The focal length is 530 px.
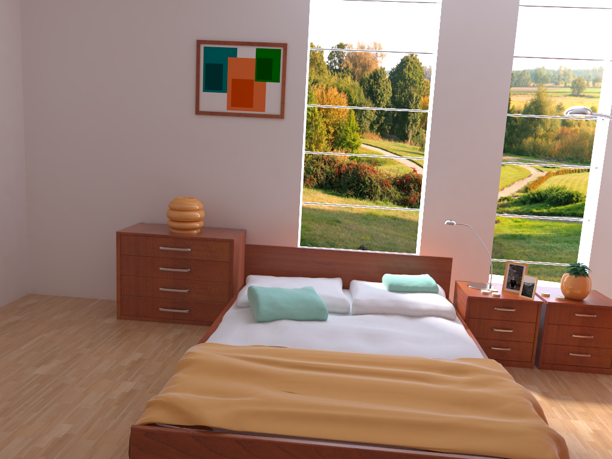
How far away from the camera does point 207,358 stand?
2.27 meters

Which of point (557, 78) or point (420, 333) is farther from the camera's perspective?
point (557, 78)

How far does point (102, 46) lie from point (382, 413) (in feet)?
10.6

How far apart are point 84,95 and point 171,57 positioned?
2.34 feet

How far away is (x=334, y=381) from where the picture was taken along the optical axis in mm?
2134

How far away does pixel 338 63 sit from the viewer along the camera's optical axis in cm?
569

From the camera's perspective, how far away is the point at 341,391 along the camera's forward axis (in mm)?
2077

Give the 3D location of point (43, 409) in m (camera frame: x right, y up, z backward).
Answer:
(-1.22, -0.83, -2.46)

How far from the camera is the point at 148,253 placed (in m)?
3.60

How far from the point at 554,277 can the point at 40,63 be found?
516 cm

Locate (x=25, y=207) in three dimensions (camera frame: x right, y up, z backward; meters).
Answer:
(-2.13, 0.17, -4.03)

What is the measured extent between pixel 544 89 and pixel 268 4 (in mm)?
3180

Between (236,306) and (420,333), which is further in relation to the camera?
(236,306)

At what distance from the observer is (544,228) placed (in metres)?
5.55

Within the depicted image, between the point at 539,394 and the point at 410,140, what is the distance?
344cm

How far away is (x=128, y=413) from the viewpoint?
2.45m

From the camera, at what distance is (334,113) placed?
5.77 meters

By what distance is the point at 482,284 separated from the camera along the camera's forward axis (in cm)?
342

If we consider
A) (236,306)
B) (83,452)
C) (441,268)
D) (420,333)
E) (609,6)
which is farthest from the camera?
(609,6)

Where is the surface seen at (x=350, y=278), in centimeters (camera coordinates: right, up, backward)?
(31, -34, -367)

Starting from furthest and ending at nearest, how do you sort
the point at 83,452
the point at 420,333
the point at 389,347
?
the point at 420,333 > the point at 389,347 > the point at 83,452

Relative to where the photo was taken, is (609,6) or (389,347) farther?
(609,6)

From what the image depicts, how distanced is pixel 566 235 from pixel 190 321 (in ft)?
13.1
